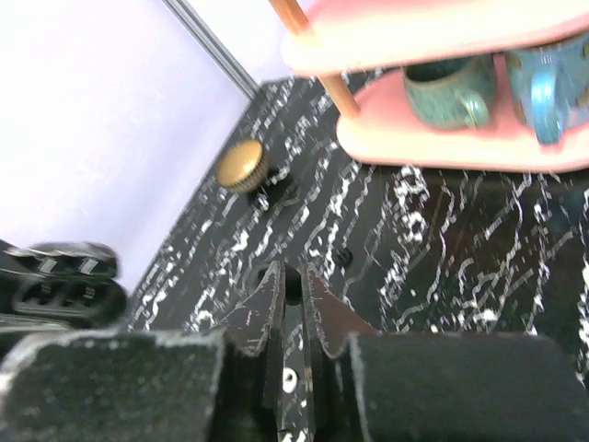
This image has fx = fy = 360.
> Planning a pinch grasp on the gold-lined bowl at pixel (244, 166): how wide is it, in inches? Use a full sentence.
For the gold-lined bowl at pixel (244, 166), the width is 4.1 inches.
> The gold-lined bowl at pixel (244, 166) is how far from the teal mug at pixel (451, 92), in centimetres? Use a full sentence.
As the crow flies, the teal mug at pixel (451, 92) to the gold-lined bowl at pixel (244, 166) is 36.4 centimetres.
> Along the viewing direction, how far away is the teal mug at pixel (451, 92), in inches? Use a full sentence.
Seen from the camera, the teal mug at pixel (451, 92) lies at a depth of 16.0 inches.
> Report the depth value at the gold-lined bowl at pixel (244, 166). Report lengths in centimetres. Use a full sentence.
From the lens, the gold-lined bowl at pixel (244, 166) is about 64.6 centimetres away.
